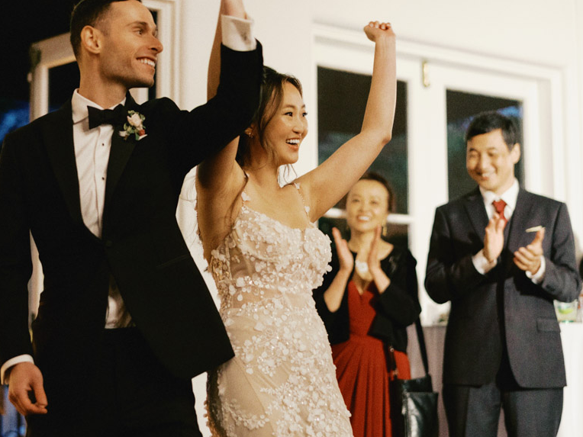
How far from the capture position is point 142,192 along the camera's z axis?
2020mm

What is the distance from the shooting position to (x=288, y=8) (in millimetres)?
4395

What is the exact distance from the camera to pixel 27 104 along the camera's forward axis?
965 centimetres

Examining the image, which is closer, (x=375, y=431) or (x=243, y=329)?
(x=243, y=329)

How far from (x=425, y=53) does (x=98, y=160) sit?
3.27 meters

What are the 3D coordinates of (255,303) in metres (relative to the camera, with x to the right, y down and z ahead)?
(-0.10, 0.23, 2.32)

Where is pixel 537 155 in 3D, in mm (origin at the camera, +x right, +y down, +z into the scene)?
(1546, -399, 5496)

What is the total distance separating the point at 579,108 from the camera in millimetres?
5480

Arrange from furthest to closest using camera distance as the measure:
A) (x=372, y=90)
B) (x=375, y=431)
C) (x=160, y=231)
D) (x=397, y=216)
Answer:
(x=397, y=216)
(x=375, y=431)
(x=372, y=90)
(x=160, y=231)

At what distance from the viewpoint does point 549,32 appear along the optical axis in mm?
5400

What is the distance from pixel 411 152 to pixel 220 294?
2.82 meters

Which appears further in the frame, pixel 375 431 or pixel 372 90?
pixel 375 431

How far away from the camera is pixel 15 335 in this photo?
6.48ft

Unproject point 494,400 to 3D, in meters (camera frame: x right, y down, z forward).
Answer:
(0.89, 0.80, 3.84)

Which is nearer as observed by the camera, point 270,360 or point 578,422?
point 270,360

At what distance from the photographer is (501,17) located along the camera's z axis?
520 centimetres

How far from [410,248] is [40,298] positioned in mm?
3162

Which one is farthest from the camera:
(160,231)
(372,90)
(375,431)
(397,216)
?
(397,216)

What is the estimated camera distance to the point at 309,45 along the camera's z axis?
4431 mm

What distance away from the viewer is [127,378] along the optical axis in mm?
1908

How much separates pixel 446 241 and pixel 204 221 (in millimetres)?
1933

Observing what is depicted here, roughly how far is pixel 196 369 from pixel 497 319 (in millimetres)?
2210

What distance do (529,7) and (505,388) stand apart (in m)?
2.58
